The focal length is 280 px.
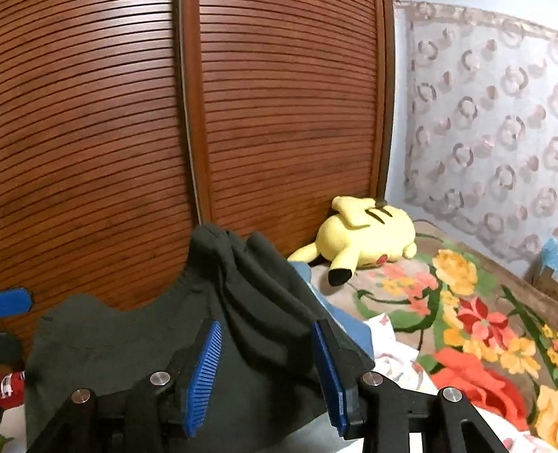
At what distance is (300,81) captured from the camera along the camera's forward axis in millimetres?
685

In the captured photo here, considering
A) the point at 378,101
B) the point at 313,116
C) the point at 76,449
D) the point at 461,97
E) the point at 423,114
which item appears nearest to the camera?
the point at 76,449

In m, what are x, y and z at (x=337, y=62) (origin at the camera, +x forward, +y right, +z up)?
(0.727, 0.183, 0.509)

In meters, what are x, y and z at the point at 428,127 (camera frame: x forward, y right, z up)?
(1.598, 1.014, 0.697)

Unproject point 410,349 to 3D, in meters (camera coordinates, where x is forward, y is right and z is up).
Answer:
(0.566, 0.326, -0.289)

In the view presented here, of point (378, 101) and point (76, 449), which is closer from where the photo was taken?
point (76, 449)

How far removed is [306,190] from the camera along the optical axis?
0.85 m

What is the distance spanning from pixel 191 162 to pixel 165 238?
213mm

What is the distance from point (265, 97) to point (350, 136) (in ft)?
1.17

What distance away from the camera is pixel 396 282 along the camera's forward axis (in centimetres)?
79.4

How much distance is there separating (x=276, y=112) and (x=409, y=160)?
1.49m

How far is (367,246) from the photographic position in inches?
31.33

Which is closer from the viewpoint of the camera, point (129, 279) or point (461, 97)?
point (129, 279)

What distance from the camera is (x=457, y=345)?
58.9cm

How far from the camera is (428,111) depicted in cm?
154.9

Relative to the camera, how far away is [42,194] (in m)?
0.43

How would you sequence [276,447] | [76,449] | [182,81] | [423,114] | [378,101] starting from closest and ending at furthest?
[76,449]
[276,447]
[182,81]
[378,101]
[423,114]

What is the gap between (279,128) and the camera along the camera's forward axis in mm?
706

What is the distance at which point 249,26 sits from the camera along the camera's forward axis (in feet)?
1.77

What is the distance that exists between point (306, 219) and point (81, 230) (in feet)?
2.19

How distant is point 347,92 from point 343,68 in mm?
81

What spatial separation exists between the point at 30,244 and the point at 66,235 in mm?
101

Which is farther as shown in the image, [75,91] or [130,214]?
[130,214]
